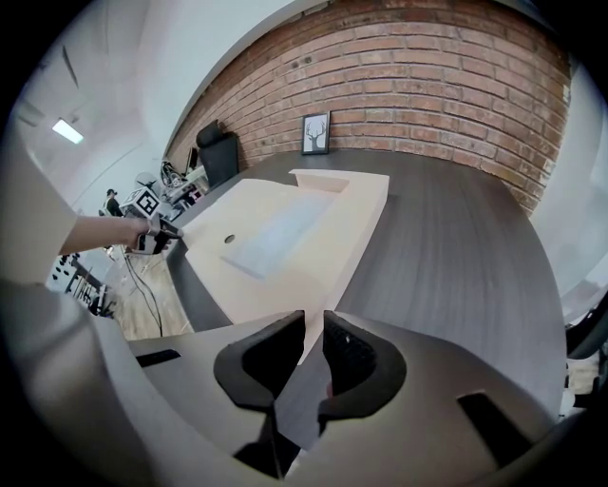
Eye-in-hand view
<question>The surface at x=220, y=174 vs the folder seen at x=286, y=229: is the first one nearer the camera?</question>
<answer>nope</answer>
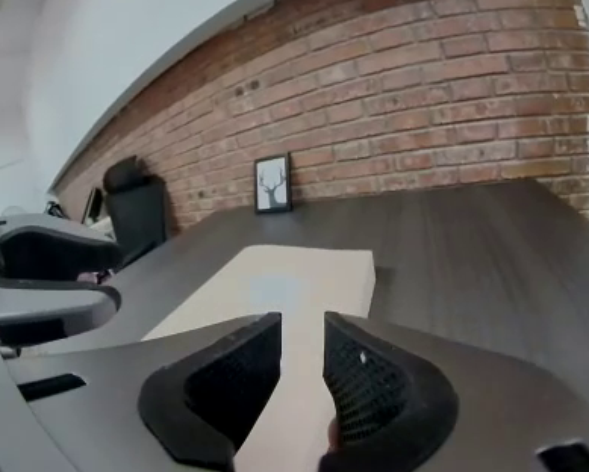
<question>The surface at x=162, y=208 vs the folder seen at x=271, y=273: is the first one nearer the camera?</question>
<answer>nope</answer>
